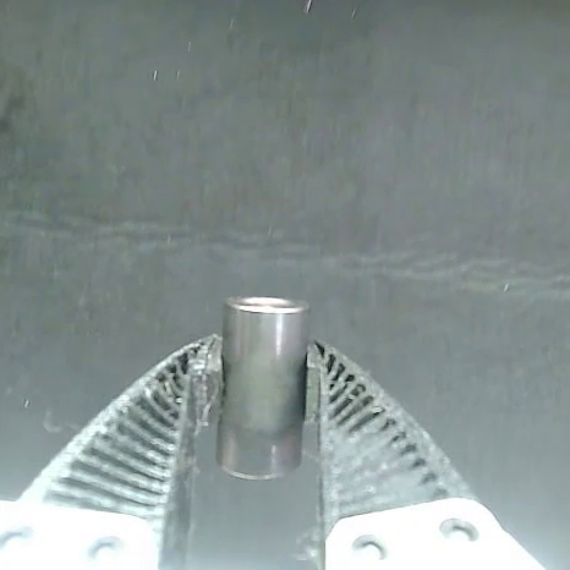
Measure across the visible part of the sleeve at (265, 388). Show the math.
Physical size ~ 1.9 cm
Endpoints: (224, 386), (306, 390)
Apparent size = sqrt((306 - 224)**2 + (390 - 386)**2) = 82 px
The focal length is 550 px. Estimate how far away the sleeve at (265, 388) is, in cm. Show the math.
Depth = focal length * physical size / apparent size = 550 * 1.9 / 82 = 12.7 cm
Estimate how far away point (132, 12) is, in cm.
28.0
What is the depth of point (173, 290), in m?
0.276
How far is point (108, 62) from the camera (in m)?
0.277
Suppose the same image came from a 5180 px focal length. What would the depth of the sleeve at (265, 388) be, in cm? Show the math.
Depth = focal length * physical size / apparent size = 5180 * 1.9 / 82 = 120.0 cm
